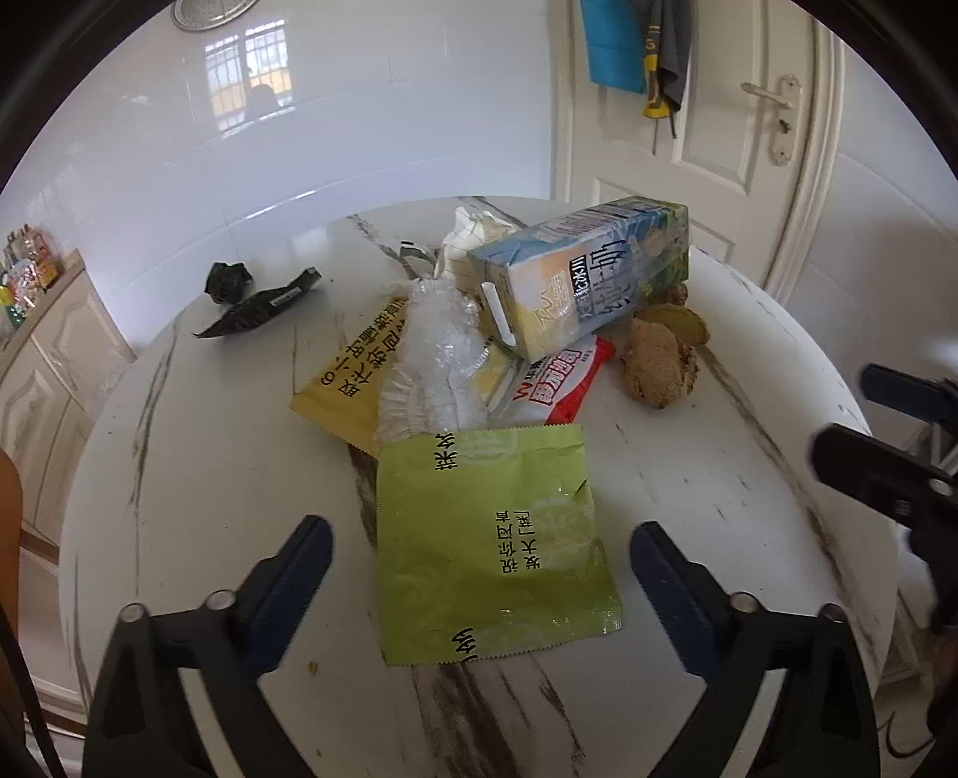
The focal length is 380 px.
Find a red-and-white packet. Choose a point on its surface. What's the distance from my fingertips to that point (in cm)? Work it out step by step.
Where the fingertips would meet: pixel (482, 511), depth ≈ 13.1 cm
Red-and-white packet: pixel (546, 392), depth ≈ 17.5 cm
Ahead = object depth - fingertip depth = 17.5 - 13.1 = 4.4 cm
Right of the fingertips ≈ 3.0 cm
Down from the fingertips ≈ -4.4 cm
Distance = √(ahead² + right² + down²) = √(4.4² + 3.0² + (-4.4)²) = 6.9 cm
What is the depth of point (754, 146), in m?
0.513
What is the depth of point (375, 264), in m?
0.289
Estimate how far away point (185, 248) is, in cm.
74.0
